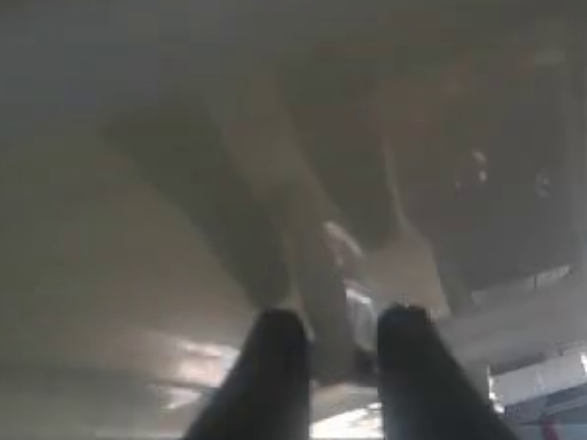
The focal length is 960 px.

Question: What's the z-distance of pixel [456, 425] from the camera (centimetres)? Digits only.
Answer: 8.9

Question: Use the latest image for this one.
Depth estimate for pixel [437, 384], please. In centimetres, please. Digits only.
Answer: 9.6

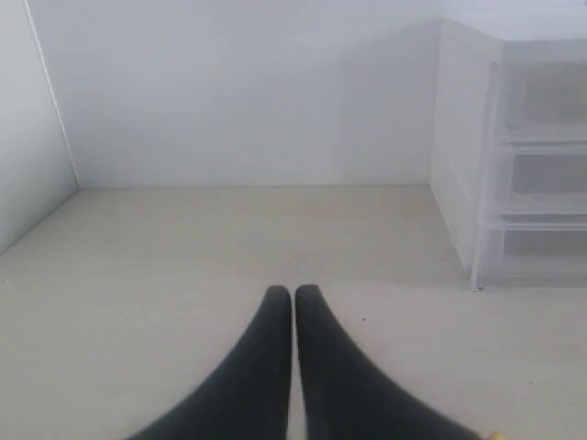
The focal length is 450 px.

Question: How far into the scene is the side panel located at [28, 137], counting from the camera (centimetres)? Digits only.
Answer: 62.9

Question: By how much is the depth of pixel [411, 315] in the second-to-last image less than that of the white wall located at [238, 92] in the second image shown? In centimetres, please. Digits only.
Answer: 52.9

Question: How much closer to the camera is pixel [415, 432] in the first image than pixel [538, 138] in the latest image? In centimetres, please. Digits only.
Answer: 31.3

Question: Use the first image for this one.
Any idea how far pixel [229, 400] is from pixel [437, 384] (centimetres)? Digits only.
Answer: 2.0

